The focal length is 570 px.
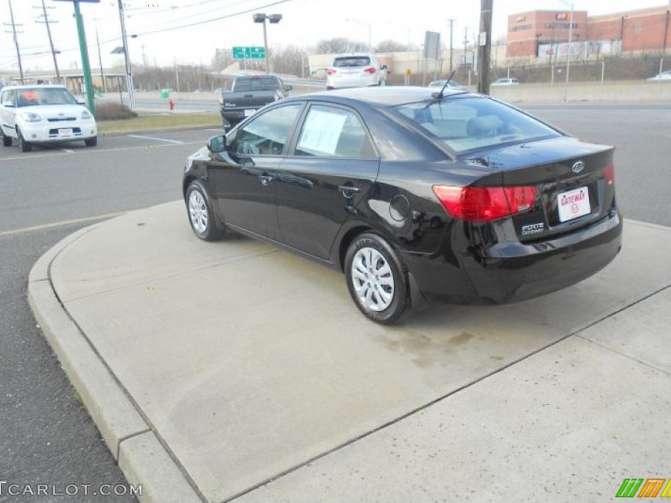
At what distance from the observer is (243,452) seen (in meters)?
2.62

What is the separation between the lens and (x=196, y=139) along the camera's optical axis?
16586mm

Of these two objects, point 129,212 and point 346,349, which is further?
point 129,212

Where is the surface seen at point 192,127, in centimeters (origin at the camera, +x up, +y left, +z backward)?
(435, 501, -1988)

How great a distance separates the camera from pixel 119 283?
4724 millimetres

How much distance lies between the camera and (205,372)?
331 centimetres

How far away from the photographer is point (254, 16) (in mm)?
35749

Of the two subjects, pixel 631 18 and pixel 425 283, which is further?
pixel 631 18

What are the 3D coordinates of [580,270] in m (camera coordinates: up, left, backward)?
(-0.12, -1.49, -3.47)

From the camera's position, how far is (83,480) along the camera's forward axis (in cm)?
259

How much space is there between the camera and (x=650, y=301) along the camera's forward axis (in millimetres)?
3957

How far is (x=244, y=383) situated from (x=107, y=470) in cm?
80

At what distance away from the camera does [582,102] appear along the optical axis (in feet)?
111

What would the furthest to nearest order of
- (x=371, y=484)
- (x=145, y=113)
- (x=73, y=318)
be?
(x=145, y=113) → (x=73, y=318) → (x=371, y=484)

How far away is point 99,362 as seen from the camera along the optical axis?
3.43 metres

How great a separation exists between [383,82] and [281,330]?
18589 millimetres

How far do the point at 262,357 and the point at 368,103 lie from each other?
6.27ft

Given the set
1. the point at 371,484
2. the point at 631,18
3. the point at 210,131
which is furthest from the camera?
the point at 631,18

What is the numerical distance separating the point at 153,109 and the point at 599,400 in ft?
132

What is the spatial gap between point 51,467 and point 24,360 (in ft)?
4.03

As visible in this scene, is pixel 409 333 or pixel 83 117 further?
pixel 83 117

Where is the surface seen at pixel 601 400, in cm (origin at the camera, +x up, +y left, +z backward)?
(-76, -135, -289)

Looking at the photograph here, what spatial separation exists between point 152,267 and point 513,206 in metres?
3.28
